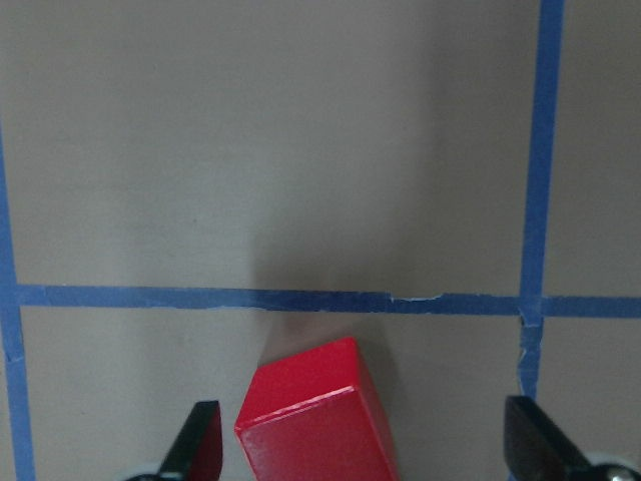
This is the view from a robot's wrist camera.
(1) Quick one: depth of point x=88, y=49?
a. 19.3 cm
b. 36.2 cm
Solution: a
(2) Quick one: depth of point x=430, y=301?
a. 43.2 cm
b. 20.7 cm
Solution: b
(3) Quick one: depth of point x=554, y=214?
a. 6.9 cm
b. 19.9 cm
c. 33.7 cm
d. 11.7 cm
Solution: b
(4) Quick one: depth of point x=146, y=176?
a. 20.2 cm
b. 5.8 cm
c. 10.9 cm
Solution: a
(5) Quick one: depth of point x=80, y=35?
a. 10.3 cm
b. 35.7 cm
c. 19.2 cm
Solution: c
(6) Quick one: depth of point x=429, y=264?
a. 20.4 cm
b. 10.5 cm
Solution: a
